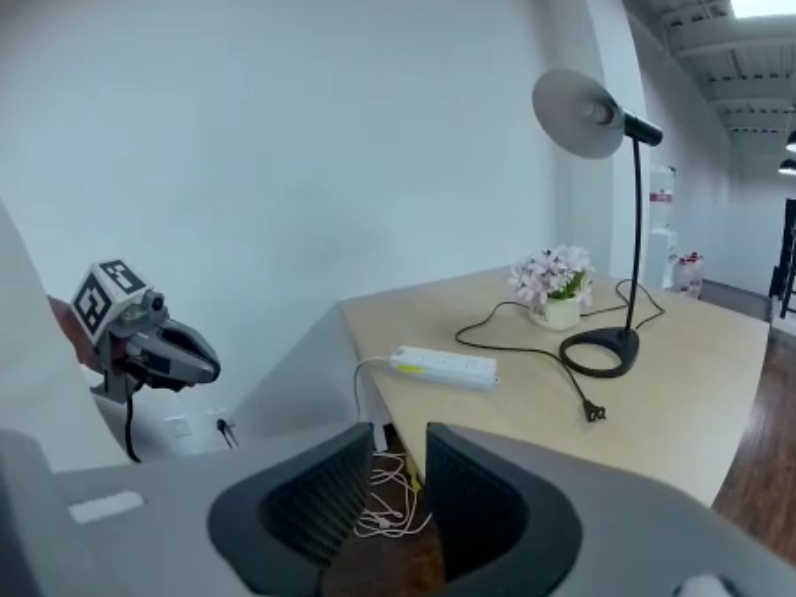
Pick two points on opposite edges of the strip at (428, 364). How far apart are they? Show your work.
Physical size: about 20.2 cm
Edge pixels: (389, 358), (497, 376)
Size in pixels = sqrt((497 - 389)^2 + (376 - 358)^2) = 109 px
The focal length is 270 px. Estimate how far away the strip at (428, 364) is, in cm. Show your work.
Depth = focal length * physical size / size in pixels = 270 * 20.2 / 109 = 50.0 cm
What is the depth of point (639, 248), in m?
0.420
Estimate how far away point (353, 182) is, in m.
0.873
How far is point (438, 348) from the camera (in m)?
0.599
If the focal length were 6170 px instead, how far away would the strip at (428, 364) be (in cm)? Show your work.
Depth = focal length * physical size / size in pixels = 6170 * 20.2 / 109 = 1143.4 cm
